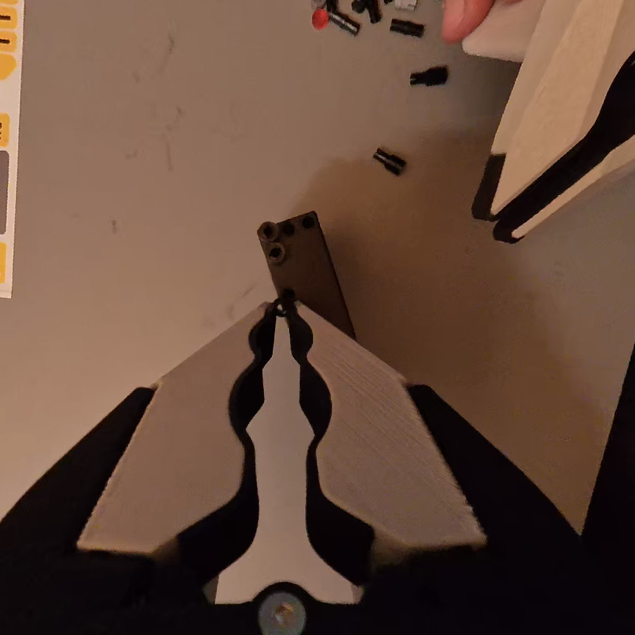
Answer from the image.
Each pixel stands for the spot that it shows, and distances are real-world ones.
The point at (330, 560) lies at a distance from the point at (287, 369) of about 15 cm.
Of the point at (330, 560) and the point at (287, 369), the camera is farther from the point at (287, 369).
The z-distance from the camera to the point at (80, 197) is 21 cm.
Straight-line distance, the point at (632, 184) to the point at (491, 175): 17 cm.
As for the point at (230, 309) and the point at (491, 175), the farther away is the point at (230, 309).
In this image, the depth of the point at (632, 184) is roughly 24 cm.
